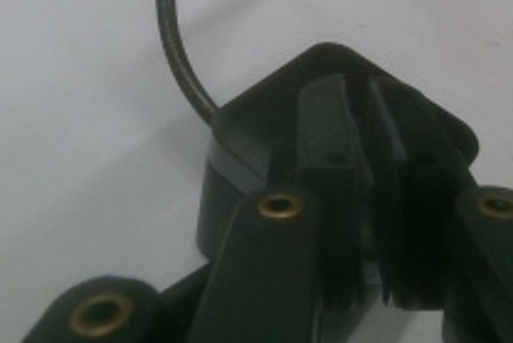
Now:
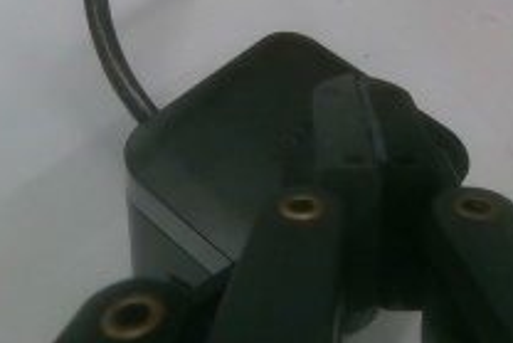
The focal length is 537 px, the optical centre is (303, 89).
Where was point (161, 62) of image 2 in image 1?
[213, 72]
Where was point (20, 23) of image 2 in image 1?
[93, 37]
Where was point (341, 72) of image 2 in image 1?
[376, 74]
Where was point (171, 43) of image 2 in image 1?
[219, 57]
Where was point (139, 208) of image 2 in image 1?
[222, 171]
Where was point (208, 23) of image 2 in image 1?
[250, 41]
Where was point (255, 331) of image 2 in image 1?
on the gripper
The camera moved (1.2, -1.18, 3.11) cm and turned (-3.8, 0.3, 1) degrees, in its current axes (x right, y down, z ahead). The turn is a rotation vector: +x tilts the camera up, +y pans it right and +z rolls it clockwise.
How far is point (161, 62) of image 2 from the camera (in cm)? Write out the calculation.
Same point in image 1: (213, 72)
Lens distortion: small
Corrected for the turn = (213, 72) rotated by (3.8, -0.3, -1) degrees = (209, 38)
Parallax in x = 209 - 161 = 48 px
Pixels from centre = 209 - 303 = -94 px
Depth = (focal length · move right - pixels from centre · move ahead) / parallax = (537 · 1.2 - (-94) · 3.11) / 48 = (644.4 - (-292.34)) / 48 = 936.74 / 48 = 19.5 cm
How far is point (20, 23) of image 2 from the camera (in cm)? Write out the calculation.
Same point in image 1: (93, 37)
Lens distortion: small
Corrected for the turn = (93, 37) rotated by (3.8, -0.3, -1) degrees = (87, 4)
Parallax in x = 87 - 20 = 67 px
Pixels from centre = 87 - 303 = -216 px
Depth = (focal length · move right - pixels from centre · move ahead) / parallax = (537 · 1.2 - (-216) · 3.11) / 67 = (644.4 - (-671.76)) / 67 = 1316.16 / 67 = 19.6 cm
